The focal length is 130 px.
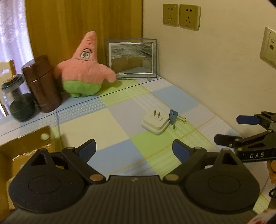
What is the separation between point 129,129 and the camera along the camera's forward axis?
34.3 centimetres

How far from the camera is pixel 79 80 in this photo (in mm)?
389

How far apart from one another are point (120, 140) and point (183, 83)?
326 millimetres

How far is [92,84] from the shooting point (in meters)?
0.42

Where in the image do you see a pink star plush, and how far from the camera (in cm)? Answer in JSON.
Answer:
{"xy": [83, 69], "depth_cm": 38.2}

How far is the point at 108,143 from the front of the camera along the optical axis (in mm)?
310

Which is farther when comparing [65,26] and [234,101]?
[65,26]

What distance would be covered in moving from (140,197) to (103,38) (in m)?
0.55

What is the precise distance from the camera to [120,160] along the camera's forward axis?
0.27 metres

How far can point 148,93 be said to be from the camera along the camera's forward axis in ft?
1.54

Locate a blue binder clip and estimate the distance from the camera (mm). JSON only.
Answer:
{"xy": [173, 116], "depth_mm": 330}

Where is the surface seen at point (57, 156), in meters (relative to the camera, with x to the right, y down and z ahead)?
(-0.058, 0.035, 0.080)

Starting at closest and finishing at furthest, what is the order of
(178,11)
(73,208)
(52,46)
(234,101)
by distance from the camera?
(73,208) → (234,101) → (178,11) → (52,46)

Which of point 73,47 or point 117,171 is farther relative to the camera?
point 73,47

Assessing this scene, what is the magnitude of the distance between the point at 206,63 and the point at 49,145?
529 millimetres

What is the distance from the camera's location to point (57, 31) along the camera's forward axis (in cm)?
34.6

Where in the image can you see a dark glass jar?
[17, 103]

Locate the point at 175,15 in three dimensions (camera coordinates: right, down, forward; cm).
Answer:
(14.5, -33.2, 35.1)

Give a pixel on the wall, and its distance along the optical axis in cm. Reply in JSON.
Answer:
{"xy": [215, 77], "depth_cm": 33.7}

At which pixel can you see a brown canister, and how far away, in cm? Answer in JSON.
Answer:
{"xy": [42, 86], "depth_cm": 34.6}

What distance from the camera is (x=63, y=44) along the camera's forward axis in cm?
38.9

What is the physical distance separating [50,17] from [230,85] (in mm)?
639

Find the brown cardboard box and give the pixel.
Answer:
(22, 146)
